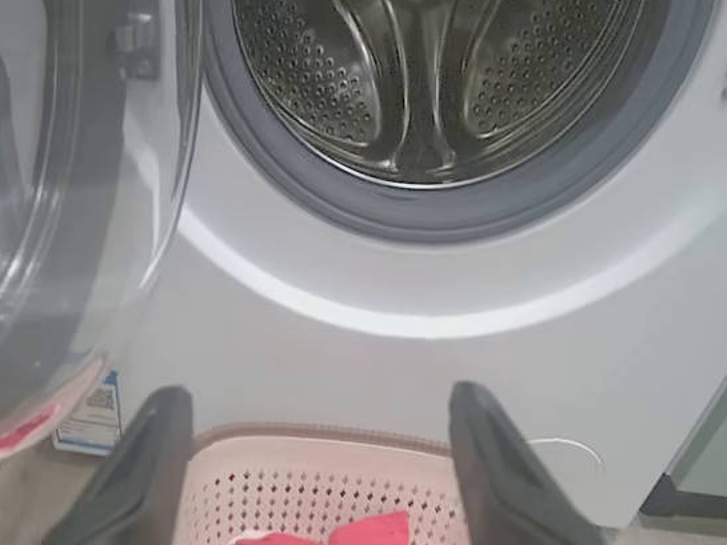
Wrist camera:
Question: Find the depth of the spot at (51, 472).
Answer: Around 67.8 centimetres.

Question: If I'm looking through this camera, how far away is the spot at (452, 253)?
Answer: Around 55.0 centimetres.

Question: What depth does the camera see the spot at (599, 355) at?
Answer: Around 56.8 centimetres.

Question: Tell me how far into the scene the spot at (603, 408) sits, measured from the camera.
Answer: Around 59.9 centimetres.

